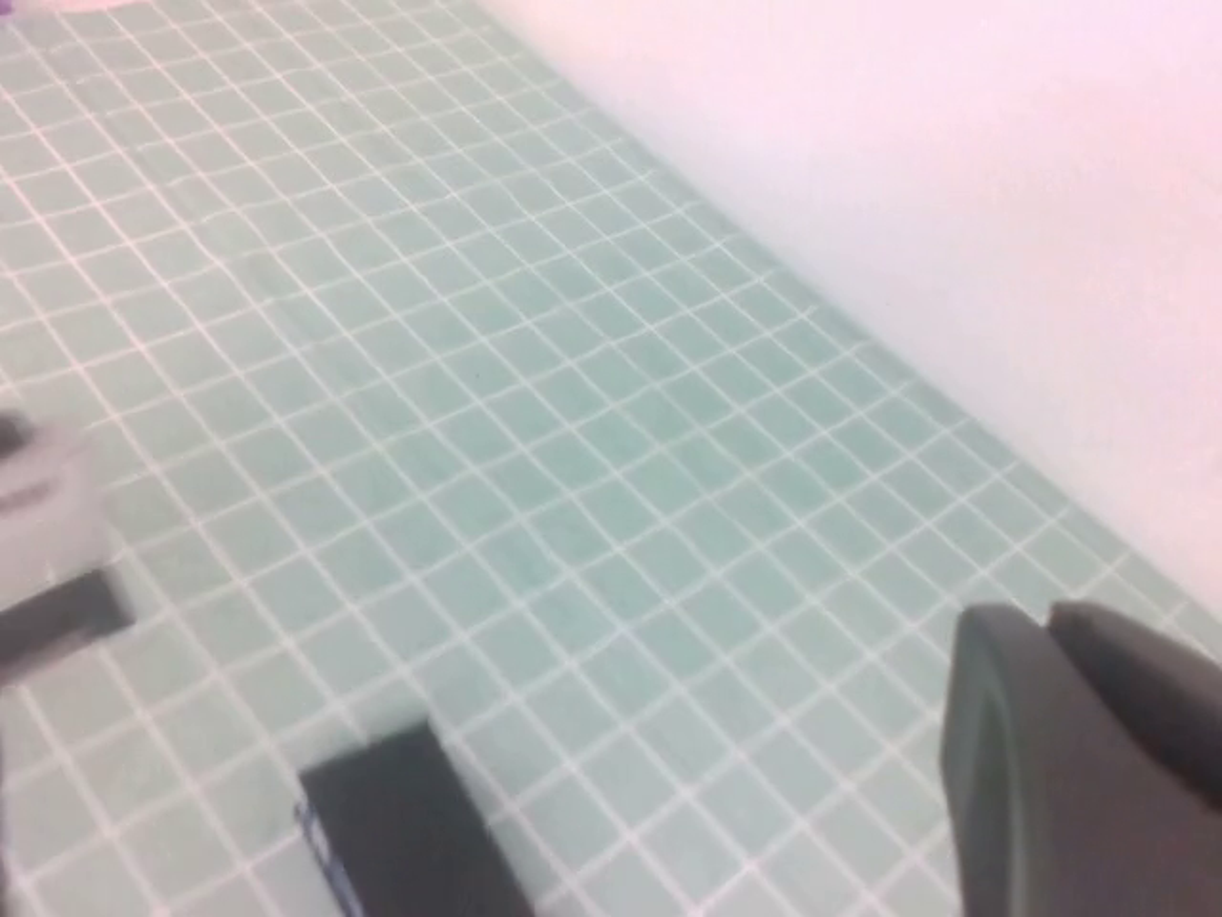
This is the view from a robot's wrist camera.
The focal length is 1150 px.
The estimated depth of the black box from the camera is 52.3 centimetres.
